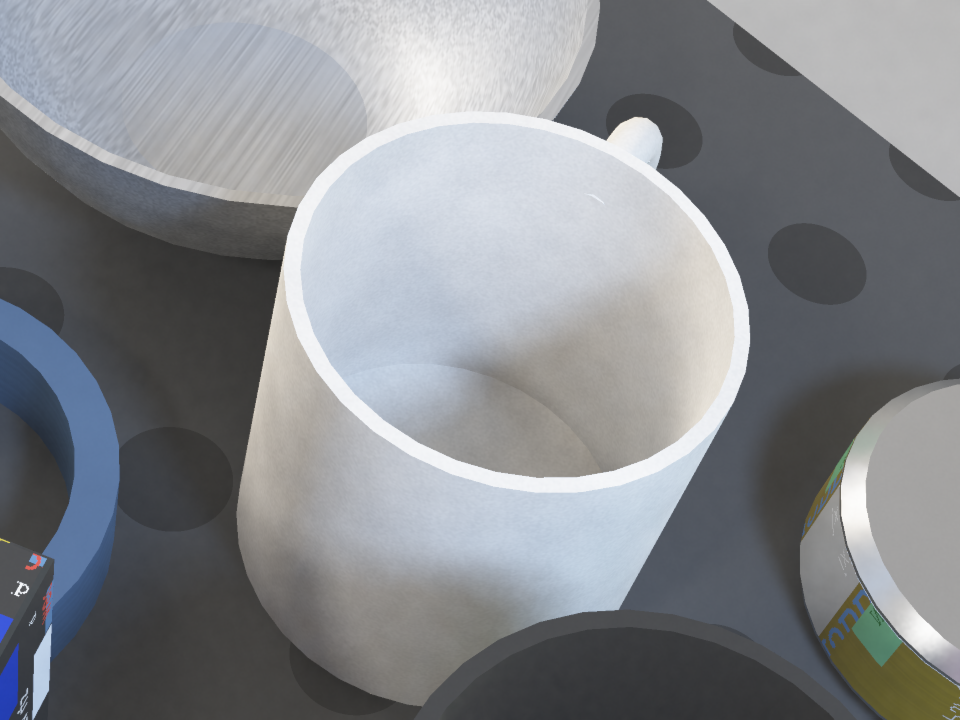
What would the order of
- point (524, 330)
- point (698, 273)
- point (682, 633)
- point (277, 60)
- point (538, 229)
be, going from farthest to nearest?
1. point (277, 60)
2. point (524, 330)
3. point (538, 229)
4. point (698, 273)
5. point (682, 633)

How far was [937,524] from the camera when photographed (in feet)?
1.309

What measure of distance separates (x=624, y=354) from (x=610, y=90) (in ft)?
0.412

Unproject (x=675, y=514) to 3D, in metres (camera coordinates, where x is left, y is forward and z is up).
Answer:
(-0.045, 0.430, -0.035)

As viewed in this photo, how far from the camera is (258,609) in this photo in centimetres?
39.4

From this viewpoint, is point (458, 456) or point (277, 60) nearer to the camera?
point (458, 456)

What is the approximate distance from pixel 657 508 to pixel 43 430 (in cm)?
14.0

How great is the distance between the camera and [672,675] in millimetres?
298

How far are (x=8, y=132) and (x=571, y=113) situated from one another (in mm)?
160

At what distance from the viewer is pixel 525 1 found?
46.5cm

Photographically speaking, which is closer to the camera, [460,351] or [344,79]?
[460,351]

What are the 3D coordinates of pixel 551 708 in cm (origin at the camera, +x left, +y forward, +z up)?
(-1.2, 30.8, -5.7)

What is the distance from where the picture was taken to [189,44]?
478 millimetres

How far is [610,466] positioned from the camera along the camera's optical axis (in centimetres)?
42.3

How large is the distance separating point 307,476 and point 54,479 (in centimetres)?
8.1

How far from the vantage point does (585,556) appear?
1.132 feet

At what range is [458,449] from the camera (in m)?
0.423

